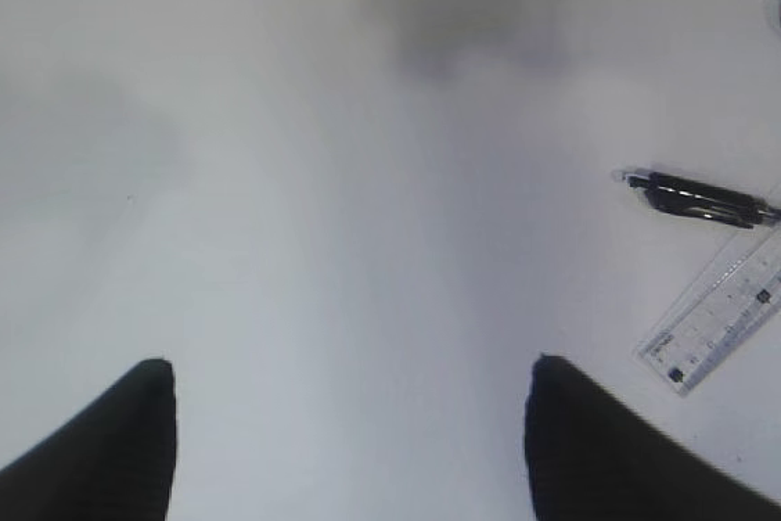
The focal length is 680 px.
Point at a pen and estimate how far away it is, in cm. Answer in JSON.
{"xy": [698, 198], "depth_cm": 29.5}
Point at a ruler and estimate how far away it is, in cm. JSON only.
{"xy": [724, 319], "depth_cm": 30.3}
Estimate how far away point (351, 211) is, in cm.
30.2
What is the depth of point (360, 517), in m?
0.310
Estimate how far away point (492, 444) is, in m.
0.308
